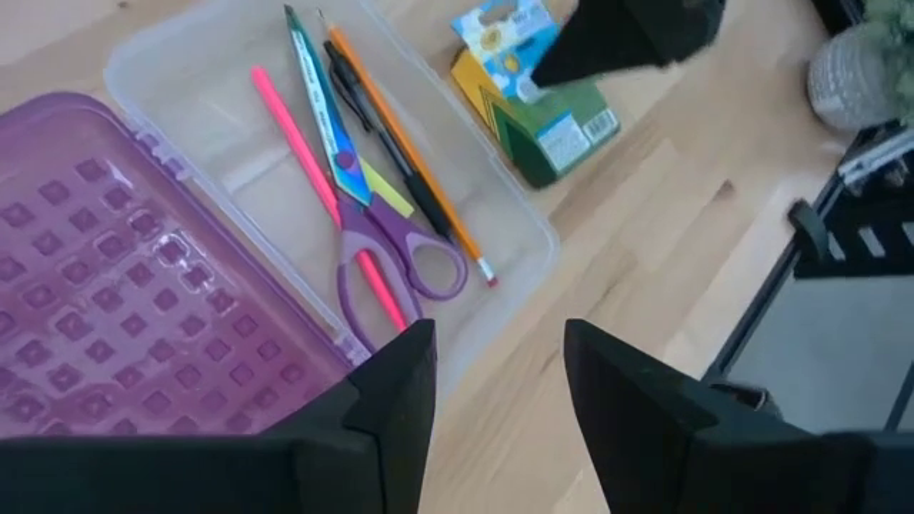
**Question:** Relative to where the hand is now, is the black pen at pixel (374, 123) left or right?
**Answer:** left

**Question:** For pointing straight at the black pen at pixel (374, 123), is the needed shift up or down in the camera frame?
**Answer:** up

**Question:** 140 mm forward along the gripper axis — would that still leave it short of the black pen at pixel (374, 123)? Answer yes or no.
**Answer:** Yes

